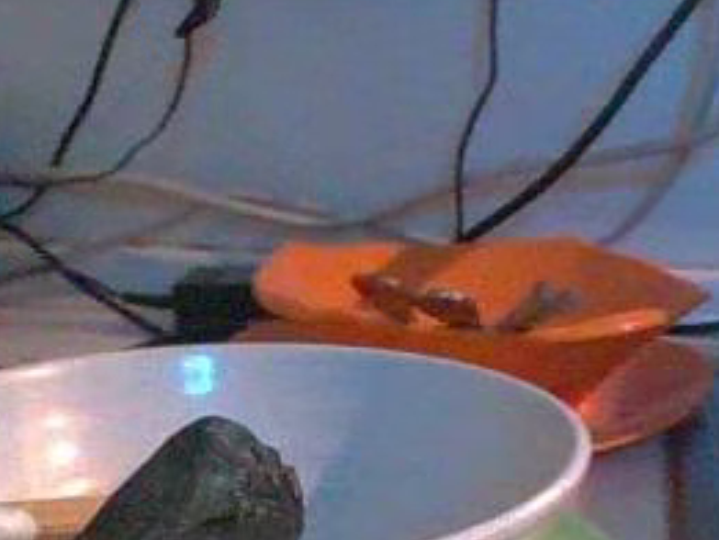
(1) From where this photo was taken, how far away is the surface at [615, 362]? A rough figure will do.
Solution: approximately 43 centimetres
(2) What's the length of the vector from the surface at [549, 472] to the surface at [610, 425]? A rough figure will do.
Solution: approximately 21 centimetres
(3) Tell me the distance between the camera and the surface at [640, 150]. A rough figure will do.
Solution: approximately 60 centimetres
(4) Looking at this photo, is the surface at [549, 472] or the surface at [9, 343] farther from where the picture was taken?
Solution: the surface at [9, 343]
